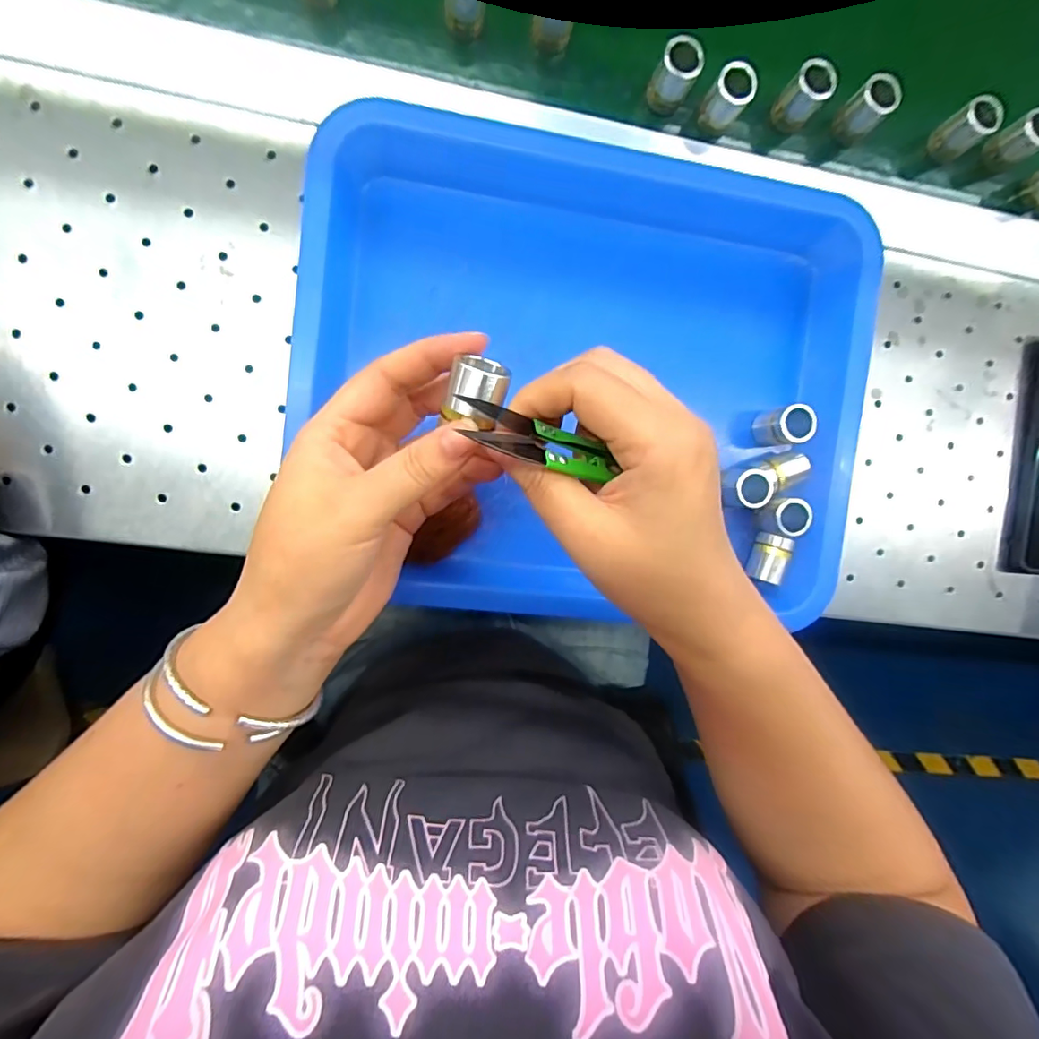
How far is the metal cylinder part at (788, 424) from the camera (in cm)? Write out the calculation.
Endpoints: (751, 431), (818, 420)
Actual span ~ 4.2 cm
Span in the image = sqrt((818 - 751)**2 + (431 - 420)**2) = 68 px
Focal length ~ 520 px
Distance from the camera = focal length * actual span / span in the image = 520 * 4.2 / 68 = 32.1 cm
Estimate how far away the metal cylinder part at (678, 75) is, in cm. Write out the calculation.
Endpoints: (693, 36), (657, 114)
Actual span ~ 5.1 cm
Span in the image = sqrt((693 - 657)**2 + (114 - 36)**2) = 86 px
Distance from the camera = focal length * actual span / span in the image = 520 * 5.1 / 86 = 30.8 cm
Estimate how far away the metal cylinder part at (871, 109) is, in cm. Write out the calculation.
Endpoints: (896, 78), (839, 140)
Actual span ~ 5.3 cm
Span in the image = sqrt((896 - 839)**2 + (140 - 78)**2) = 84 px
Distance from the camera = focal length * actual span / span in the image = 520 * 5.3 / 84 = 32.8 cm
